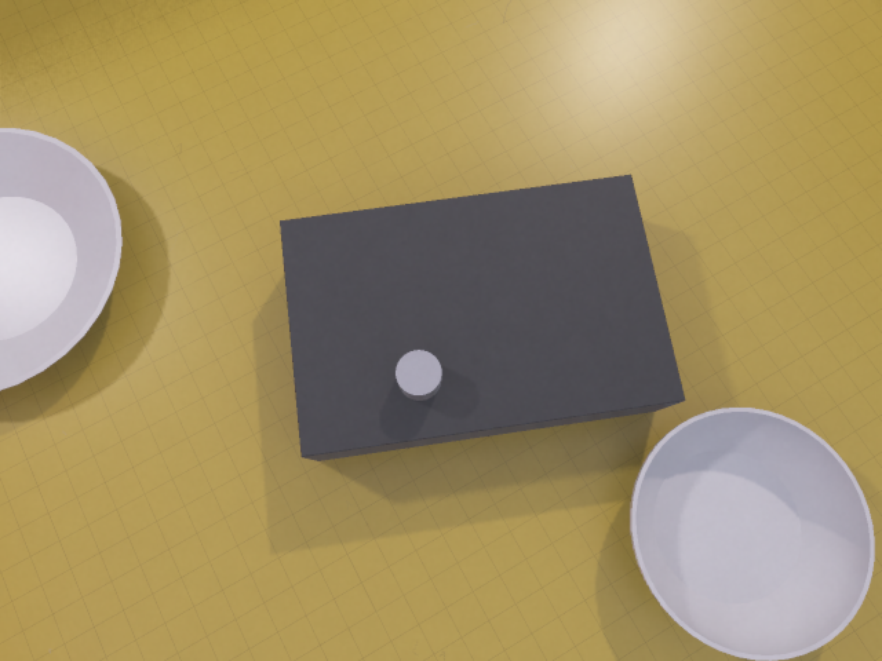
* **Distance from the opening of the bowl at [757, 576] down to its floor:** 0.027 metres
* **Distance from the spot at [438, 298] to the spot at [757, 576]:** 0.213 metres
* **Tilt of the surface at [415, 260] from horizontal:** 0°
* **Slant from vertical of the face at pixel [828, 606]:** 26°
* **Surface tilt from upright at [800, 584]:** 48°
